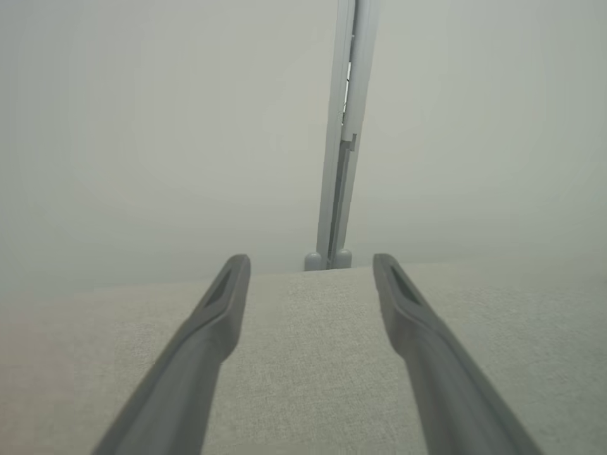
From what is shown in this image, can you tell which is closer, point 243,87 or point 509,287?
point 509,287

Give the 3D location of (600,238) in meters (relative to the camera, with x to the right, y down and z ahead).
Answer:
(0.873, 0.031, 0.846)

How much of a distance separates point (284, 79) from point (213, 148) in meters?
0.173

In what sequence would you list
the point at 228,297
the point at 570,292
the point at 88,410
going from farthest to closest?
the point at 570,292 > the point at 88,410 > the point at 228,297

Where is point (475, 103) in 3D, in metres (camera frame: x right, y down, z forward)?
(0.356, -0.258, 0.633)

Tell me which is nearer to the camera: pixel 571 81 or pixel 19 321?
pixel 19 321

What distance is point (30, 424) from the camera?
0.590ft

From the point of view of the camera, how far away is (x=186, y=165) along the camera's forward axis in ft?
1.877

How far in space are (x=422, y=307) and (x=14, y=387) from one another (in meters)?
0.275

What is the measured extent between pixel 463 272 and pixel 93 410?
1.321 feet

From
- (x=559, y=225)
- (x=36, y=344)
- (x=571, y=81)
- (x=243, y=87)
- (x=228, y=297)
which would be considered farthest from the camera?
(x=559, y=225)

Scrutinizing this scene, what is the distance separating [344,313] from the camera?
0.297 m

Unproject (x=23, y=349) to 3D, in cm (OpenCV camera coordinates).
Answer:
(-22.0, 9.6, 23.9)

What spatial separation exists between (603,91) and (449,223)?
1.505 ft

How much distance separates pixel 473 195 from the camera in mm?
721

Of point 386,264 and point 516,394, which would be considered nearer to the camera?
point 386,264

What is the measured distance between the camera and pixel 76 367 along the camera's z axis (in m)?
0.223

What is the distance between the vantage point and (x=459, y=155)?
674 mm

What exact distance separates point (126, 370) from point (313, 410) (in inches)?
5.45

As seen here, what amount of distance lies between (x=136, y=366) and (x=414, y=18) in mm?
664

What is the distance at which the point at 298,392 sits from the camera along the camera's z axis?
208 mm

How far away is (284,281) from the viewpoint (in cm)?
35.7

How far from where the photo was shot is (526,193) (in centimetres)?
74.3
